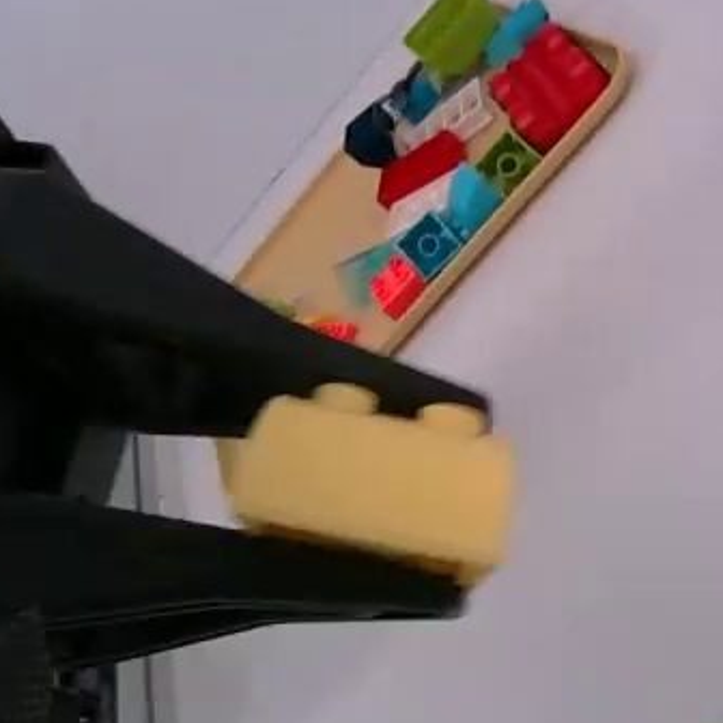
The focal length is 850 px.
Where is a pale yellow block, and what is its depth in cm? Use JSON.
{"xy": [330, 472], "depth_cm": 11.3}
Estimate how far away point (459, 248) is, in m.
0.506
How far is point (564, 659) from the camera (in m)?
0.327
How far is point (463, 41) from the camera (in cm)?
59.9
